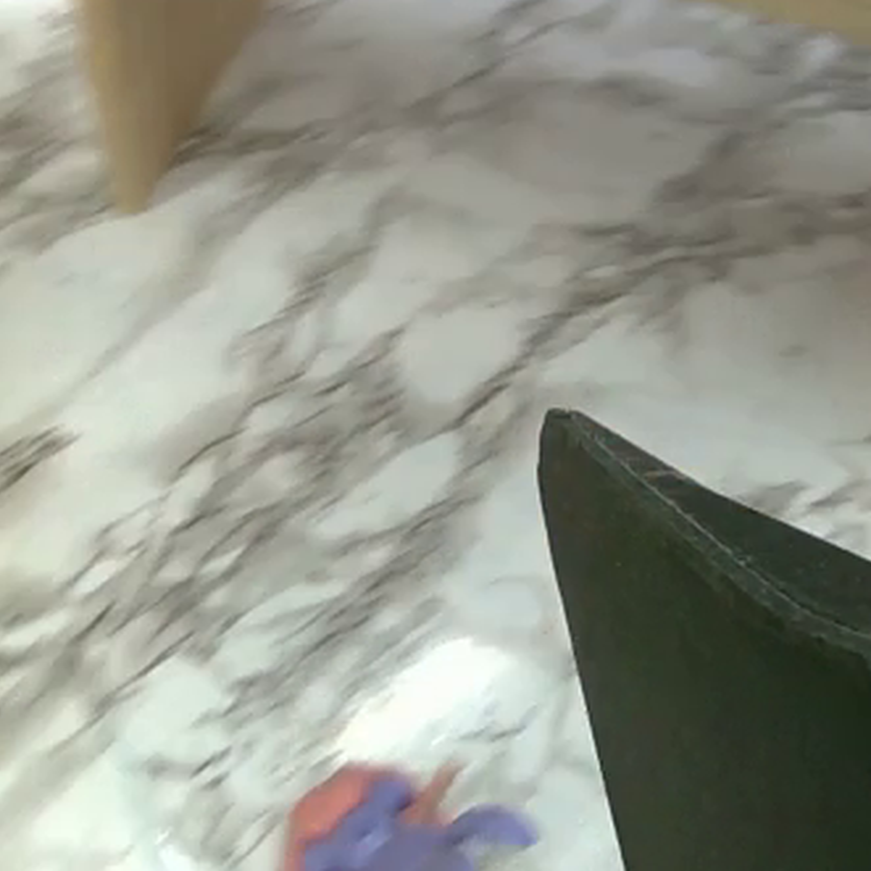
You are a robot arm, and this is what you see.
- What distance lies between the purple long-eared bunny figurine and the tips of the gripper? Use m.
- It measures 0.222 m.
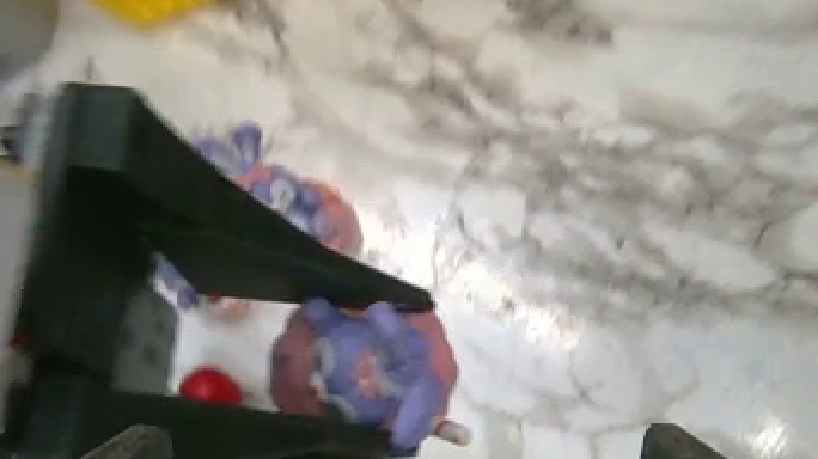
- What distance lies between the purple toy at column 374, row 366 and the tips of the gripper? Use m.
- It measures 0.116 m.
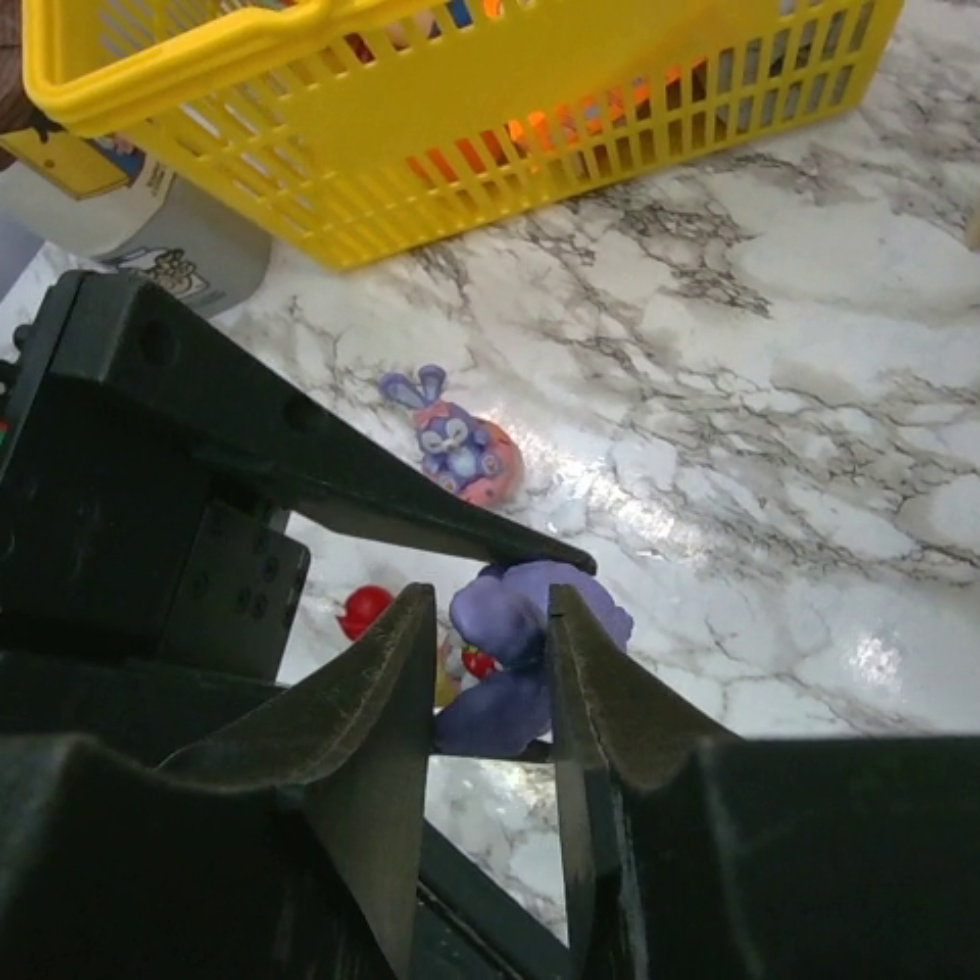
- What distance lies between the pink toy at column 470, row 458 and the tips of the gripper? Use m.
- It measures 0.359 m.
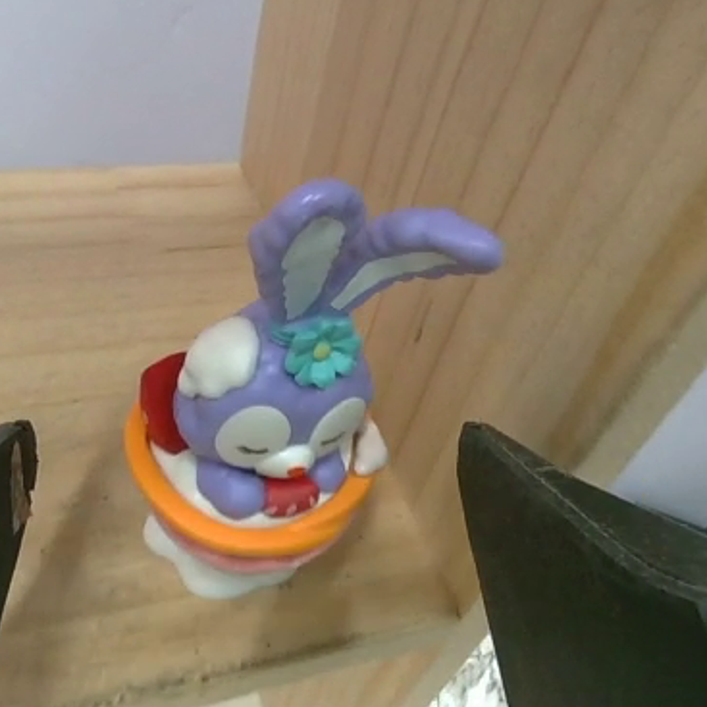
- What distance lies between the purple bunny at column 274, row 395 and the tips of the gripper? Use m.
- It measures 0.025 m.
